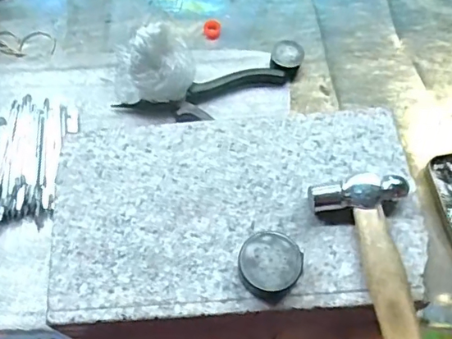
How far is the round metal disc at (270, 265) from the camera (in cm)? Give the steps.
Endpoints: (272, 230), (272, 299)
Physical size: about 4.3 cm
Size in pixels = 299 - 230 = 69 px
Focal length: about 490 px
Distance = focal length * physical size / size in pixels = 490 * 4.3 / 69 = 30.5 cm
